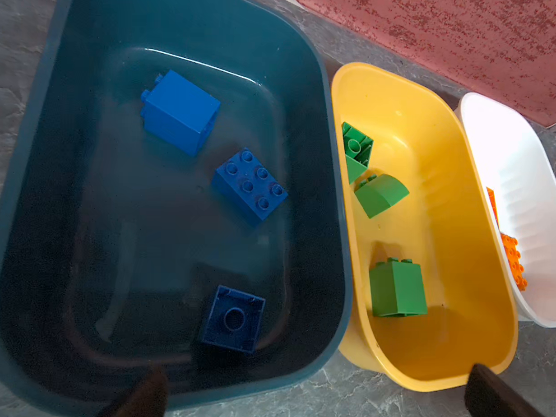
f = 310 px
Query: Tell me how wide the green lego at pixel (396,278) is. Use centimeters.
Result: 4.3 centimeters.
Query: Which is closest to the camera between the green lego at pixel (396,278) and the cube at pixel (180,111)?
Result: The cube.
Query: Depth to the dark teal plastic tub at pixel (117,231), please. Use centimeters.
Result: 19.1 centimeters.
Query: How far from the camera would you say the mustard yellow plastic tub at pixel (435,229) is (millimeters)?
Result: 326 millimeters.
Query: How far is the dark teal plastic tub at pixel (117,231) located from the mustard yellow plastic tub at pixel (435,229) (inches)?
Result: 11.3 inches.
